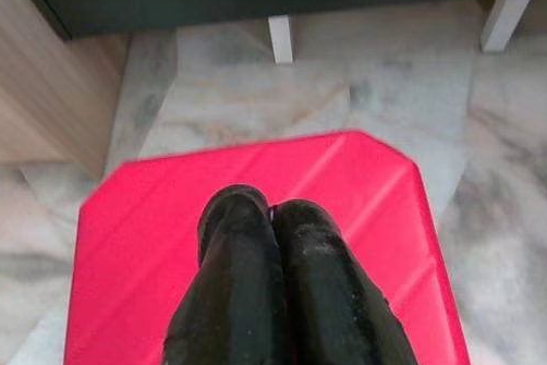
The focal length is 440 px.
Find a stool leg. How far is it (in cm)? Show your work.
Position in the image: (510, 5)
Edges: (490, 13), (516, 25)
Apparent span = √((516 - 490)² + (25 - 13)²) = 29 px
Physical span ≈ 5.0 cm
Distance = focal length × physical span / apparent span = 440 × 5.0 / 29 = 75.9 cm
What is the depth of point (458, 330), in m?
0.267
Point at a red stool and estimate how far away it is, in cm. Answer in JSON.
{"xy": [136, 248], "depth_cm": 32.3}
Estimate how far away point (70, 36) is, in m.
0.745
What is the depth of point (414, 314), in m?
0.269
